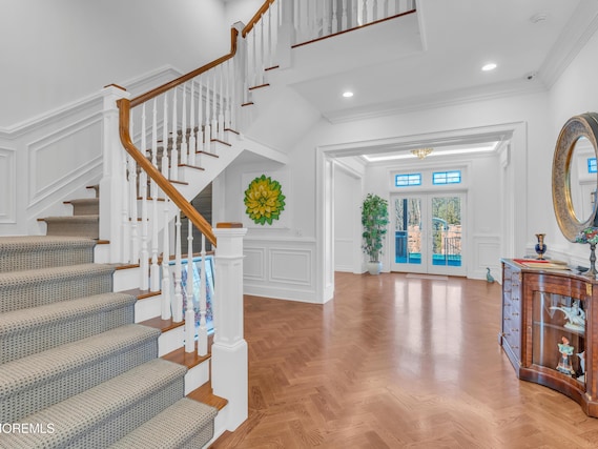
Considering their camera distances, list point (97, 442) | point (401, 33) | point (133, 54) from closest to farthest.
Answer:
point (97, 442) → point (401, 33) → point (133, 54)

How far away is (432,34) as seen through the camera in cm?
287

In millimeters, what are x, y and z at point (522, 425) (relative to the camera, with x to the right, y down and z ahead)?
(1428, 1286, 2040)

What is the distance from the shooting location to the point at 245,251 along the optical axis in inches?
219

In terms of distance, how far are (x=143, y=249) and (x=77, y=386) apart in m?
0.92

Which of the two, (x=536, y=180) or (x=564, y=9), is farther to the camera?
(x=536, y=180)

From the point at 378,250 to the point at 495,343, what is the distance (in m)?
4.73

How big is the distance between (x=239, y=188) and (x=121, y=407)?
444cm

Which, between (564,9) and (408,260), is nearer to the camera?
(564,9)

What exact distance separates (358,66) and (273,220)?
273 cm

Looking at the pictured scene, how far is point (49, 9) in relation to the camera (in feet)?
10.2

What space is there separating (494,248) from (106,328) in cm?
762

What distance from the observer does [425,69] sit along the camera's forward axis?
3.53 m

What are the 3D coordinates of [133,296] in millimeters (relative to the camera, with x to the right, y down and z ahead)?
(-1119, 483, 2036)

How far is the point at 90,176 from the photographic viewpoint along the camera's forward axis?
3.45m

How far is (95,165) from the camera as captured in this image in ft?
11.3

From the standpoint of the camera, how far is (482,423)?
2.04m

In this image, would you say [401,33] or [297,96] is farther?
[297,96]

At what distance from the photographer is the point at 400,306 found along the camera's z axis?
480cm

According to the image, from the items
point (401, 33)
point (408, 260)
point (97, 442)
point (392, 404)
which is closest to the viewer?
point (97, 442)

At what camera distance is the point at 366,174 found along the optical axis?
27.4 feet

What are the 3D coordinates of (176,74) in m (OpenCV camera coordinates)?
(-1.86, -2.27, 4.57)

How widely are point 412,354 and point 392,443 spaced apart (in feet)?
4.35
